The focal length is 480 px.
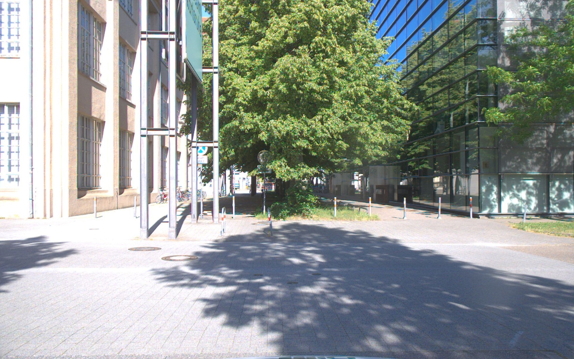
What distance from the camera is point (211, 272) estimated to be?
9.04m

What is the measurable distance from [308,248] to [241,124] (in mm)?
7895

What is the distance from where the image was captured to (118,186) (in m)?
27.7

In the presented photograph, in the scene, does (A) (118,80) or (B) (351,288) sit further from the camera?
(A) (118,80)

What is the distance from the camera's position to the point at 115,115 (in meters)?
27.1

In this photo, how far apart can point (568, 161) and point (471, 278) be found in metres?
15.9

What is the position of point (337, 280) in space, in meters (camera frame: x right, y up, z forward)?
(0.76, -1.65, 8.07)

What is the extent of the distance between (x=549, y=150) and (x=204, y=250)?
1668 centimetres

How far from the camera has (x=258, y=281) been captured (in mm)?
8166

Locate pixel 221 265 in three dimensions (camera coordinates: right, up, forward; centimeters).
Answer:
(-139, -169, 962)

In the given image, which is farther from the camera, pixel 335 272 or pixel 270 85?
pixel 270 85

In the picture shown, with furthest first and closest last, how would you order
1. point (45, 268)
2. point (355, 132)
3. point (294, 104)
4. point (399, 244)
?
1. point (355, 132)
2. point (294, 104)
3. point (399, 244)
4. point (45, 268)

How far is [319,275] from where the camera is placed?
27.9 ft

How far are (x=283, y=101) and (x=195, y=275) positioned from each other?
1093cm

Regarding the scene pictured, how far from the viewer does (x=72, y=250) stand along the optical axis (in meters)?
11.1

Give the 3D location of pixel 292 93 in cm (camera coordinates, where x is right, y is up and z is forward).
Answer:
(2, 307, 1875)

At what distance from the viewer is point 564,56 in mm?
16658

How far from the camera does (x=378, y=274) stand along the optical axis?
8620 millimetres

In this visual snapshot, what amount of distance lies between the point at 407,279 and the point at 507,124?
15406mm

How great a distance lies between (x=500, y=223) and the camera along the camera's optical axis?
61.8ft

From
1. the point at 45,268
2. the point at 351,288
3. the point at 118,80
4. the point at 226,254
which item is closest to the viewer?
the point at 351,288

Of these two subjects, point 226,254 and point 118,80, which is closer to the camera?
point 226,254

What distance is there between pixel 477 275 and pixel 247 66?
13.0m
